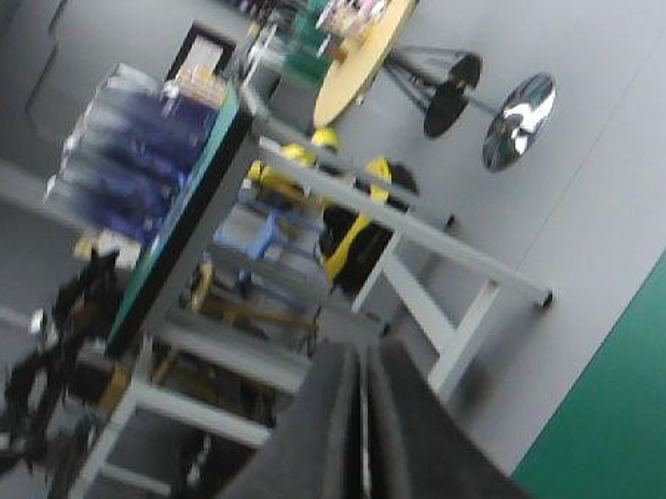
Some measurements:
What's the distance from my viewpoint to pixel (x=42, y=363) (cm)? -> ~200.0cm
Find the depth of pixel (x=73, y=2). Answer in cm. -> ~560.1cm
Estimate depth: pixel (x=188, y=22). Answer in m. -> ~5.684m
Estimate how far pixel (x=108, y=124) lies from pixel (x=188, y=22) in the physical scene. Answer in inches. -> ~134.0in
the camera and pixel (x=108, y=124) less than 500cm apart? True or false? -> true
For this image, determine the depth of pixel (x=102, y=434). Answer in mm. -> ~2029mm
